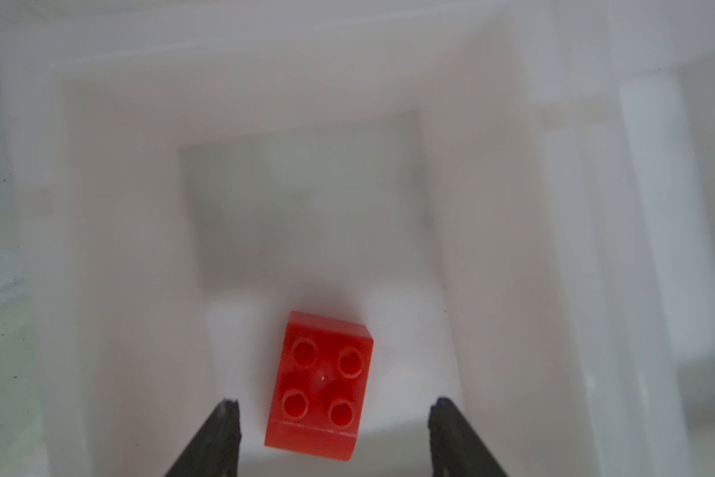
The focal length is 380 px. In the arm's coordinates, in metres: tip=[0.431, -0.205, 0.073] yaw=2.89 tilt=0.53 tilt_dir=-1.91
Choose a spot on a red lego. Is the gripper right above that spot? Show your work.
Red lego: at (314, 419)
Where the gripper would land: (333, 369)
Gap right in the picture: about -0.007 m
Gap up in the picture: about -0.016 m
Picture right, in the arm's axes = (cos(yaw), sin(yaw)) = (cos(2.89), sin(2.89)) = (-0.969, 0.249)
Picture up, in the arm's axes = (-sin(yaw), cos(yaw)) = (-0.249, -0.969)
Move = gap right * picture right + gap up * picture up = -0.007 * (-0.969, 0.249) + (-0.016) * (-0.249, -0.969) = (0.011, 0.014) m
Target = tip + move = (0.431, -0.205) + (0.011, 0.014) = (0.442, -0.191) m
Distance to move = sqrt(0.011^2 + 0.014^2) = 0.018 m
Lined up (within 0.02 m)? 0.018 < 0.02, so yes
